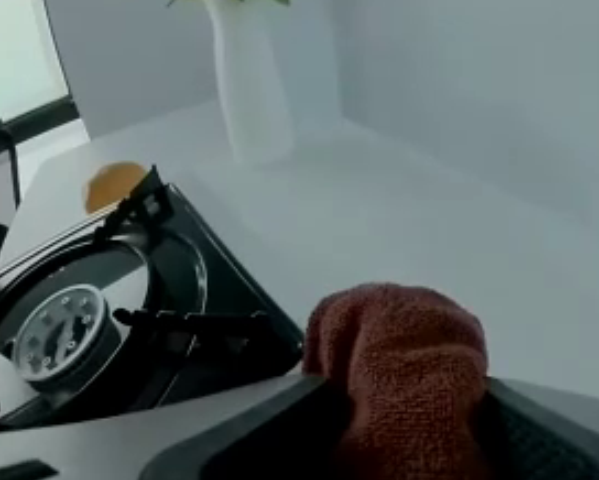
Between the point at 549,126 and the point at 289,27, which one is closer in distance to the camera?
the point at 549,126

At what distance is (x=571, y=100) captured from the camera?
1.667 ft

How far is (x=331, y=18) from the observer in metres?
1.247

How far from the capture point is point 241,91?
43.1 centimetres

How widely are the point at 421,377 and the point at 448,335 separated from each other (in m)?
0.016

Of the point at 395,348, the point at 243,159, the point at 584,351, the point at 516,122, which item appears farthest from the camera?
the point at 516,122

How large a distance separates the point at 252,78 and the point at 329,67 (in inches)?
44.38

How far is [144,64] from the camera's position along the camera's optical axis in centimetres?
111.1

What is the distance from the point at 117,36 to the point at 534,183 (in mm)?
1398

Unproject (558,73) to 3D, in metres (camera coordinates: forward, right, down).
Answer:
(0.509, 0.532, -0.361)

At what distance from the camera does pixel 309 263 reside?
12.25 inches

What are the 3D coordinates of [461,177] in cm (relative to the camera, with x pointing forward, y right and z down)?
(38.7, 20.6, -8.2)

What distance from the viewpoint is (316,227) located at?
351 millimetres

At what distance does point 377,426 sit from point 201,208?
0.384m

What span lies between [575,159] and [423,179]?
487 mm

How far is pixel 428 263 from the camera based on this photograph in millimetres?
281

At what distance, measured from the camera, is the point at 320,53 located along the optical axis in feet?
4.385

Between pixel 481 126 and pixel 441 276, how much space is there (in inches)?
28.25

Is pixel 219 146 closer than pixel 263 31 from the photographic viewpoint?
No

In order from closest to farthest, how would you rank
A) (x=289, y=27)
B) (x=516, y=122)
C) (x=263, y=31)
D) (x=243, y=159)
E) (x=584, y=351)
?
(x=584, y=351)
(x=263, y=31)
(x=243, y=159)
(x=516, y=122)
(x=289, y=27)

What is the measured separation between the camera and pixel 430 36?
2.641 ft

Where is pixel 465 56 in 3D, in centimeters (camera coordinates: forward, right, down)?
(72.4, 41.8, -49.6)

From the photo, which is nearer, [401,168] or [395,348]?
[395,348]
